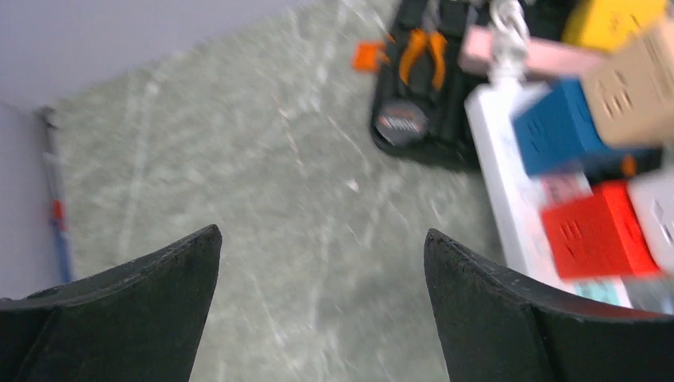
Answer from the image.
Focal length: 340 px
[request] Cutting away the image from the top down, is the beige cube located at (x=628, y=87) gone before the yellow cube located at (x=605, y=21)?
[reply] no
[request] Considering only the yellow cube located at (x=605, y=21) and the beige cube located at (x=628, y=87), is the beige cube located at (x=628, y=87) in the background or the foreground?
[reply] the foreground
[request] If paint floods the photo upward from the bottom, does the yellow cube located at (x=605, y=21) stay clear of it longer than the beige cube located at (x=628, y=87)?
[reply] yes
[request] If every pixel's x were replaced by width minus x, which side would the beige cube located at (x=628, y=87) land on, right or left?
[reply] left
